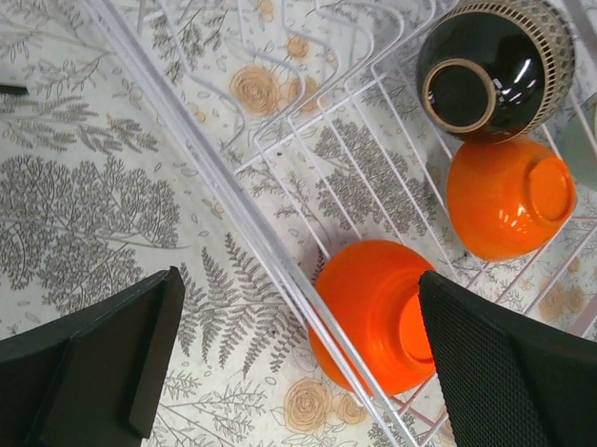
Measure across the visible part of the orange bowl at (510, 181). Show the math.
Actual size ≈ 10.2 cm
Edge pixels: (448, 204), (575, 193)
Size in the image = √((575 - 448)² + (204 - 193)²) = 127 px
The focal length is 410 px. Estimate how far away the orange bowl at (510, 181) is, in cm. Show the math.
Depth = focal length · actual size / size in the image = 410 · 10.2 / 127 = 32.9 cm
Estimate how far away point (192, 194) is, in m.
0.283
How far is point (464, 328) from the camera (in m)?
0.106
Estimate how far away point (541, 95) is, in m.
0.273
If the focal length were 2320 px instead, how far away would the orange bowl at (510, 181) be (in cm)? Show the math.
Depth = focal length · actual size / size in the image = 2320 · 10.2 / 127 = 186.3 cm
